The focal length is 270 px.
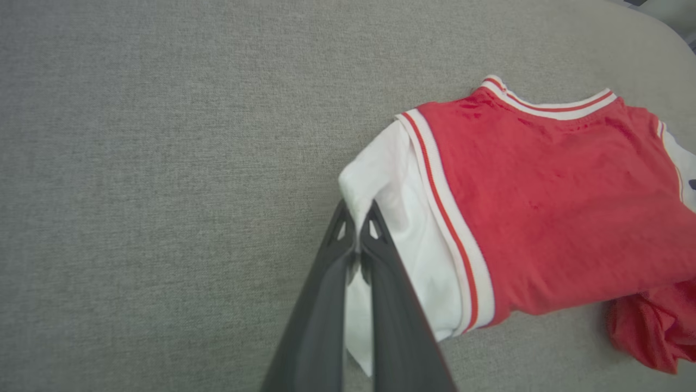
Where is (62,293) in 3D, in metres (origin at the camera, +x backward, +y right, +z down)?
(-0.117, -0.135, 0.050)

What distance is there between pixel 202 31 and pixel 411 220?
180 millimetres

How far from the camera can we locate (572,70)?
0.837 feet

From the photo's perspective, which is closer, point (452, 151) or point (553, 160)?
point (452, 151)

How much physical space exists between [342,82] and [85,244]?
0.170 metres

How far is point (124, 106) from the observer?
145 millimetres

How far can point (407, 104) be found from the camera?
0.189 m

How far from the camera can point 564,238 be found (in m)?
0.179

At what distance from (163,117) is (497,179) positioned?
0.701ft

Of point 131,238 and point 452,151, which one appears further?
point 452,151

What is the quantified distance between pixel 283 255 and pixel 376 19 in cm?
19.2

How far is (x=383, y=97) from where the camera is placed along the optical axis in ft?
0.612

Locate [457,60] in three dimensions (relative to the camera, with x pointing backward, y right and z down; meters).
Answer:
(-0.215, 0.089, -0.104)

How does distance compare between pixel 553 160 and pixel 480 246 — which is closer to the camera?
pixel 480 246

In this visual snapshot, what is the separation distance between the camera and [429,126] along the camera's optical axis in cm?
17.8

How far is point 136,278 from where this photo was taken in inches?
4.96

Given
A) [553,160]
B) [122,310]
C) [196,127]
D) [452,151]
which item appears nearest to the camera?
[122,310]

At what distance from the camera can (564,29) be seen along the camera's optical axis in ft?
0.928

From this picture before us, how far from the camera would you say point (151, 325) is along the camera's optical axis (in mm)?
123

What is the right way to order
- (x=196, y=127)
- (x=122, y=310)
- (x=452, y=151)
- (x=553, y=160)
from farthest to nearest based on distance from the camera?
1. (x=553, y=160)
2. (x=452, y=151)
3. (x=196, y=127)
4. (x=122, y=310)

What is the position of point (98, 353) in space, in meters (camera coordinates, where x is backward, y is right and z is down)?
(-0.115, -0.115, 0.077)

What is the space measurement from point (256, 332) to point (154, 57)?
0.562ft

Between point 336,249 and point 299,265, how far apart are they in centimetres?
7.4
